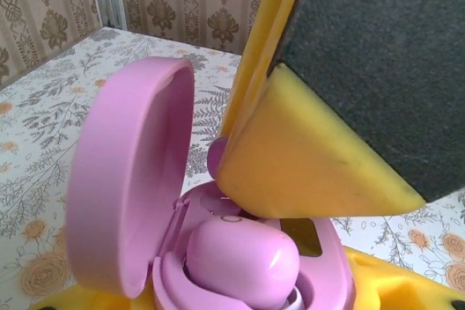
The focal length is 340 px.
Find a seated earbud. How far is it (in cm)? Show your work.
Location: (243, 259)
Endpoints: (188, 243), (296, 279)
Apparent size = sqrt((296 - 188)**2 + (279 - 243)**2) = 114 px
Actual size ~ 2.0 cm
Depth = focal length * actual size / apparent size = 340 * 2.0 / 114 = 6.0 cm
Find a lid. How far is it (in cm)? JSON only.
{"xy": [129, 162], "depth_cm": 4.5}
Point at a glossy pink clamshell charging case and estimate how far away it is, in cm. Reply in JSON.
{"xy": [114, 174], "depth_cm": 4.5}
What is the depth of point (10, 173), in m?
0.399
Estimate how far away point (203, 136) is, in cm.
47.0
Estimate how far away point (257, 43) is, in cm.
9.8
